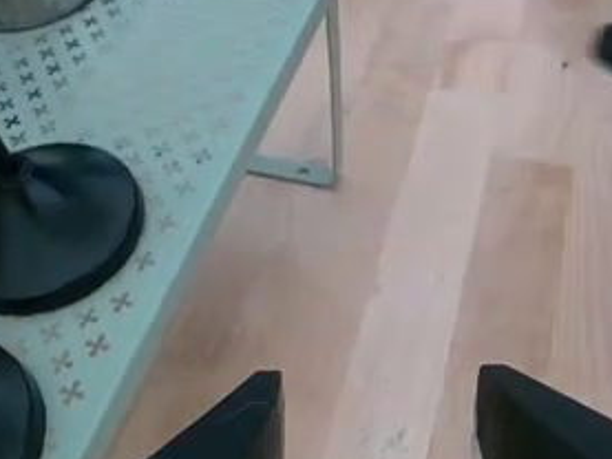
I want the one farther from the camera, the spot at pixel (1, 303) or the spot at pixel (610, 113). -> the spot at pixel (610, 113)
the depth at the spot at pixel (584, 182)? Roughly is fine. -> 422mm
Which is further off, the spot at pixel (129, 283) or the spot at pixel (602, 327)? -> the spot at pixel (602, 327)
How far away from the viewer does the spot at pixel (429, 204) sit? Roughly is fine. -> 418mm
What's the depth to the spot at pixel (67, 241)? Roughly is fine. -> 219mm
